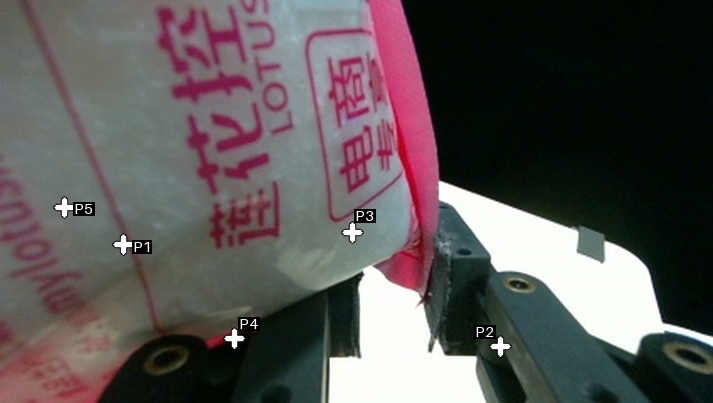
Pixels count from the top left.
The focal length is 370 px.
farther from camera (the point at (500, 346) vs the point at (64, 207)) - the point at (500, 346)
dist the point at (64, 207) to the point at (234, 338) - 3.4 cm
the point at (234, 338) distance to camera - 6.5 cm
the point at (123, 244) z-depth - 5.0 cm
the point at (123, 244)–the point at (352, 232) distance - 3.6 cm
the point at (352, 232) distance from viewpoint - 6.8 cm
